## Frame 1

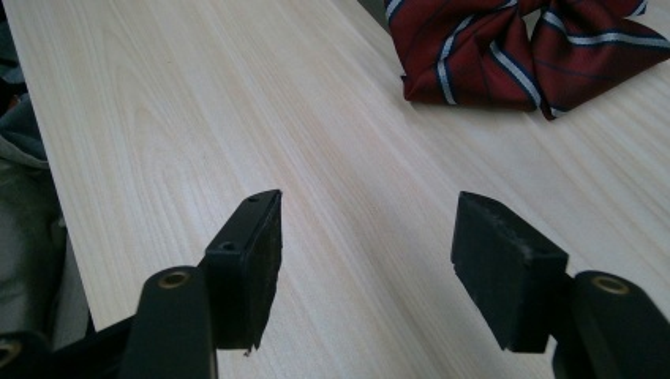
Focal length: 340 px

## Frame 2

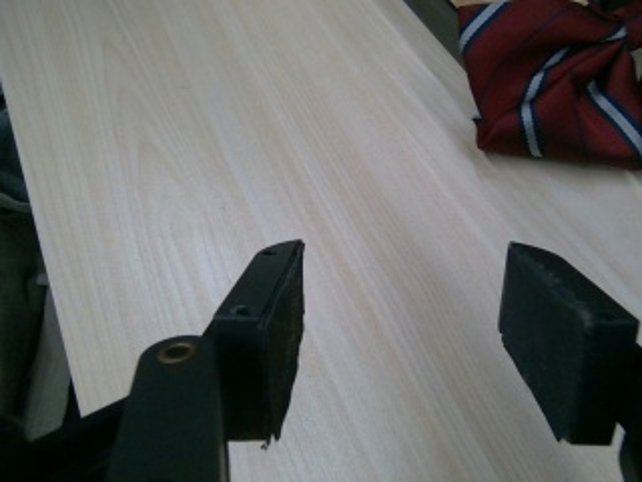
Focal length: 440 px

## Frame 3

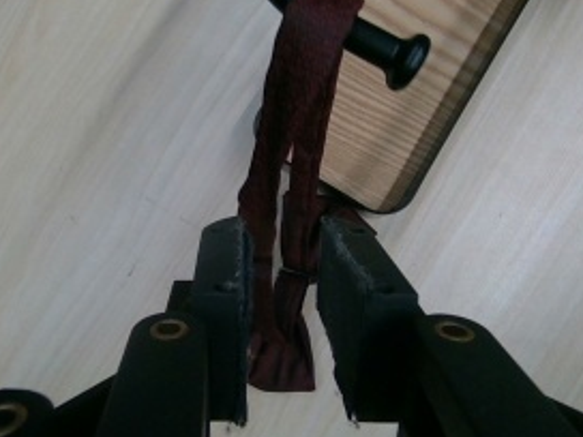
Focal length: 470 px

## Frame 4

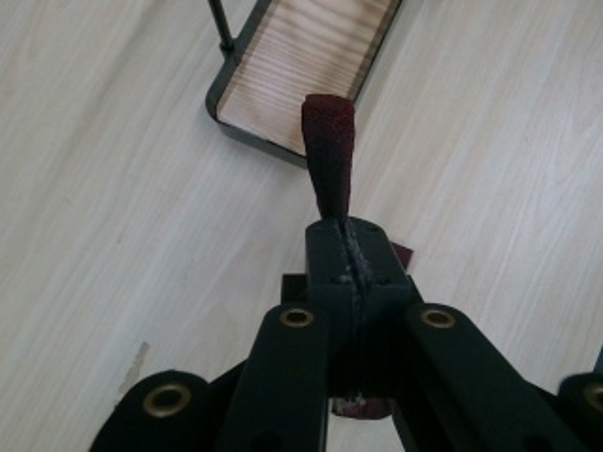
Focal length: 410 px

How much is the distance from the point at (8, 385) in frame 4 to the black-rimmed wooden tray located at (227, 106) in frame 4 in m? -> 0.256
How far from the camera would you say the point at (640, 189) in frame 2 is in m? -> 0.169
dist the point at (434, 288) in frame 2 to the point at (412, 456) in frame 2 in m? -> 0.065
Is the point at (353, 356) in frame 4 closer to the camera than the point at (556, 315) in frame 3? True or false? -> True.
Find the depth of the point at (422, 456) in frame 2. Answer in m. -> 0.159
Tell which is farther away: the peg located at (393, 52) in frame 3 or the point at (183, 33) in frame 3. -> point at (183, 33) in frame 3
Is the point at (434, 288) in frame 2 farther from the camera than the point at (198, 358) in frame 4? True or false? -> False.
